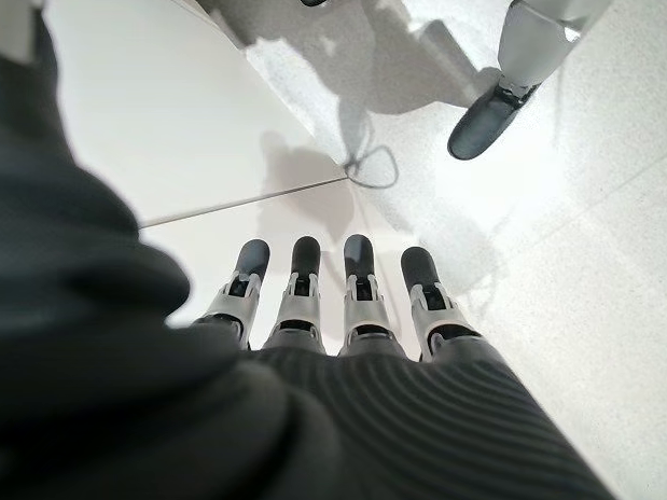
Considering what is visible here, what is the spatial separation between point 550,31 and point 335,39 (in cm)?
37.6

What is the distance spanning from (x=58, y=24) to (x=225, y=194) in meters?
0.13

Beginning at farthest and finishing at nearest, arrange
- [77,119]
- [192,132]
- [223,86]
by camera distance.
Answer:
[223,86], [192,132], [77,119]

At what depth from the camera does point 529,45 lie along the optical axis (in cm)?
34.0

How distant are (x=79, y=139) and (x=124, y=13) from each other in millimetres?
200

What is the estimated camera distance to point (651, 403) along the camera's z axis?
58.4cm

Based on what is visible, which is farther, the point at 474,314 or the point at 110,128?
the point at 474,314

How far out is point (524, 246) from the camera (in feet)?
1.92

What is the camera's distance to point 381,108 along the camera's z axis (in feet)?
1.92

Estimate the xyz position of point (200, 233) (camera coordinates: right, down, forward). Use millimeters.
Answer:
(-63, -8, 156)

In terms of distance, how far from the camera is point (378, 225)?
48.5 cm

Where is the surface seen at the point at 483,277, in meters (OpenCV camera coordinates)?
(0.253, 0.044, 0.607)

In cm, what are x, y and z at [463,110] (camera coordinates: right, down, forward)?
(21.0, -22.9, 56.2)

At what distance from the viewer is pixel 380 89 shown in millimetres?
579

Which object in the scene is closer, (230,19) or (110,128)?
(110,128)

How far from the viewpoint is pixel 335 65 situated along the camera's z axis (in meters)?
0.59

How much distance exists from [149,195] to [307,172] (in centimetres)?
25.1

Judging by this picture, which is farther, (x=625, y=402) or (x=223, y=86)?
(x=625, y=402)

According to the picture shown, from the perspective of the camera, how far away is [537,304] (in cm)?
59.6

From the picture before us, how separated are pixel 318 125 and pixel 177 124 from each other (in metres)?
0.44

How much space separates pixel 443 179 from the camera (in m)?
0.59

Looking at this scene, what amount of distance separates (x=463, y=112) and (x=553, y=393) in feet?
1.59

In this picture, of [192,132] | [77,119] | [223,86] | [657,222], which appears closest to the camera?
[77,119]
